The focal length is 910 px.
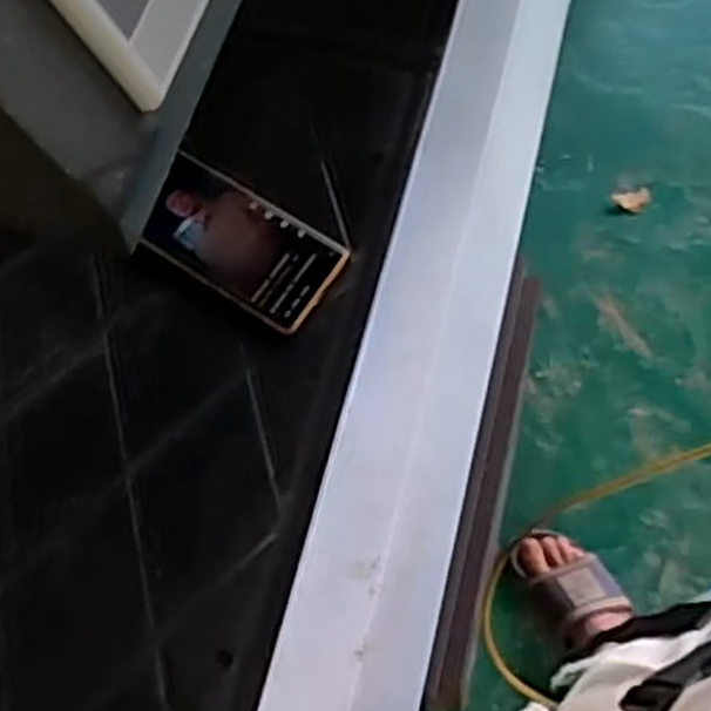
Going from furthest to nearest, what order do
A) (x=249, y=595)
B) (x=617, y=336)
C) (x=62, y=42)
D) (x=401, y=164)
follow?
1. (x=617, y=336)
2. (x=401, y=164)
3. (x=249, y=595)
4. (x=62, y=42)

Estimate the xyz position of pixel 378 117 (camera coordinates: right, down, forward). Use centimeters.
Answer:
(1.8, -18.4, 69.6)

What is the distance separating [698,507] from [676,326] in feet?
0.97

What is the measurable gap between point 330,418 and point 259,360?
0.196 feet

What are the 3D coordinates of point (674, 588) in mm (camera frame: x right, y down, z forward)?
(455, 331, 1448)

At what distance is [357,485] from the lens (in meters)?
0.64

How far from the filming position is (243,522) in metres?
0.58

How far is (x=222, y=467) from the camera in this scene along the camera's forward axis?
59.3 centimetres

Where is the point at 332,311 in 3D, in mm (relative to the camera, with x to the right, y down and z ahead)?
(-17, -31, 632)

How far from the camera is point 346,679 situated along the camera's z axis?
1.931 ft

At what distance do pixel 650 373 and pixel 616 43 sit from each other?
2.301 ft

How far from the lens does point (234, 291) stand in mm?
623

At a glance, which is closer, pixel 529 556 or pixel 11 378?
pixel 11 378

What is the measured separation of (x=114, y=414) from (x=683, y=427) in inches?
44.51

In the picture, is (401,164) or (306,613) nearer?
(306,613)

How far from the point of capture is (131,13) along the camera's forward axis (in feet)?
0.92

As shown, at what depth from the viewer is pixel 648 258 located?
163.2cm

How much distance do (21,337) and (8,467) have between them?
0.09m

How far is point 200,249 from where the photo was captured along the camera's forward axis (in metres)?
0.63

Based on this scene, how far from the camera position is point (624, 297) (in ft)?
5.27

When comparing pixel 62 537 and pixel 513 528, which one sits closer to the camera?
pixel 62 537

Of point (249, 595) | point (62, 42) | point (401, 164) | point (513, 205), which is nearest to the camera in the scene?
point (62, 42)

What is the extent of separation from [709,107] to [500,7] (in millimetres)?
1088
